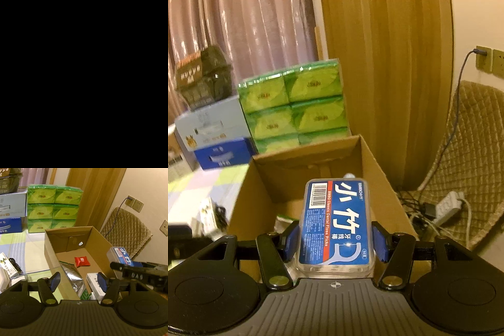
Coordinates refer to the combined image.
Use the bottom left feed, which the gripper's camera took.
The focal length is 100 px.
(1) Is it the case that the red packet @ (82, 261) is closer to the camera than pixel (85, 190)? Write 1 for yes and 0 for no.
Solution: 1
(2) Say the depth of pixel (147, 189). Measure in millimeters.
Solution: It's 508 mm away.
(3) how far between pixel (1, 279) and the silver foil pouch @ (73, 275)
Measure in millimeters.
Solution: I'd say 238 mm.
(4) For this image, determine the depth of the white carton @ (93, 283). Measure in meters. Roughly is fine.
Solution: Its depth is about 0.31 m.
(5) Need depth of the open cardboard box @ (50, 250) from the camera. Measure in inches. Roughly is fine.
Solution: The depth is 11 in.
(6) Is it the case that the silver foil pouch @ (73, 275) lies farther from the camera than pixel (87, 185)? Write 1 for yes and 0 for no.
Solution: 0
